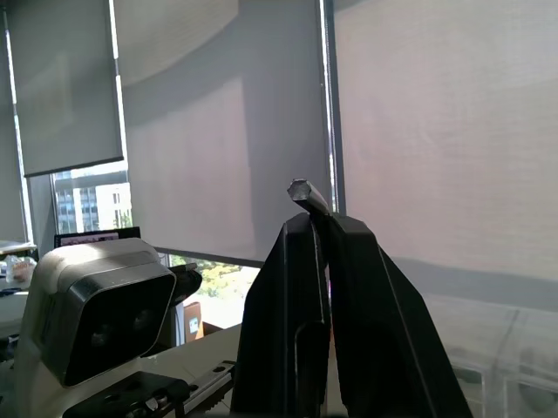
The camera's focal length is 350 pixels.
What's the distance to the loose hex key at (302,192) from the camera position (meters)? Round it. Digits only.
0.08
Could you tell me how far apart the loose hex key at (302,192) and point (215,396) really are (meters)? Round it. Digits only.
0.12
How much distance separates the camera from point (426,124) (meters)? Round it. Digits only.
0.62
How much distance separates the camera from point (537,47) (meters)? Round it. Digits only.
0.49
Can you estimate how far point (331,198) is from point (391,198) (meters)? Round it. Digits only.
0.13
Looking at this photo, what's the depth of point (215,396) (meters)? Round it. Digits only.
0.16
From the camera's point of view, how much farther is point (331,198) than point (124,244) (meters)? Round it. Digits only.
0.62
